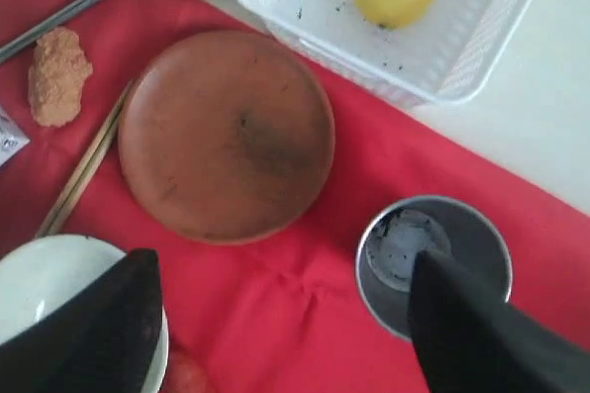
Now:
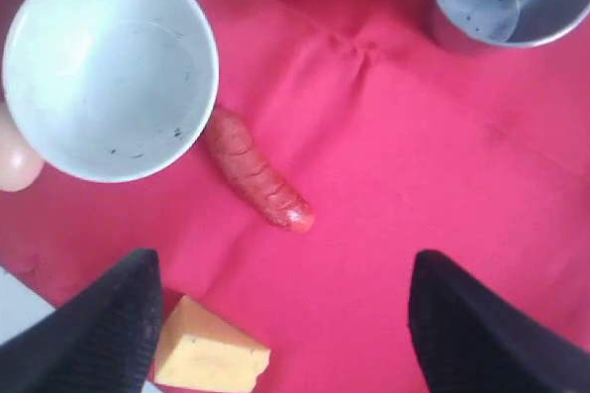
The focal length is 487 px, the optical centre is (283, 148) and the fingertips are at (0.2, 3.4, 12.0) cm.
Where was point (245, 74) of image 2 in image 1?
[197, 316]
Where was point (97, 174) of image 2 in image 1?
out of view
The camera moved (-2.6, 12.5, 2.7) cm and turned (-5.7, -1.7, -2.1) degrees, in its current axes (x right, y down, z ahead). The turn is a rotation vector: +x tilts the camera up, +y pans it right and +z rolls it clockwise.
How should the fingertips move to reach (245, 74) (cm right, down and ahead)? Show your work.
In image 1: (197, 316)
Lens distortion: small
Corrected for the turn = (197, 316) rotated by (5.7, 1.7, 2.1) degrees = (209, 260)
Parallax in y = 260 - 74 = 186 px
Pixels from centre = 260 - 148 = 112 px
Depth = (focal length * move down - pixels from centre * move ahead) / parallax = (487 * 12.5 - 112 * 2.7) / 186 = (6087.5 - 302.4) / 186 = 5785.1 / 186 = 31.1 cm
Right of the camera = (x - centre x) * depth / focal length = (245 - 283) * 31.1 / 487 = -2.4 cm
Down from the camera = (y - centre y) * depth / focal length = (74 - 148) * 31.1 / 487 = -4.7 cm
Offset = (right, down, depth) - fingertips = (-2.4, -4.7, 31.1) - (0.2, 3.4, 12.0) = (-2.6, -8.1, 19.1) cm
If I closed now, would that point be between the fingertips? no
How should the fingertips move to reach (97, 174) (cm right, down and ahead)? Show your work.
In image 1: out of view, so can't triangulate
Depth by eye ~ 28.0 cm
Right of the camera = (x - centre x) * depth / focal length = (97 - 283) * 28.0 / 487 = -10.7 cm
Down from the camera = (y - centre y) * depth / focal length = (174 - 148) * 28.0 / 487 = 1.5 cm
Offset = (right, down, depth) - fingertips = (-10.7, 1.5, 28.0) - (0.2, 3.4, 12.0) = (-10.9, -1.9, 16.0) cm
If I closed now, would that point be between the fingertips? no
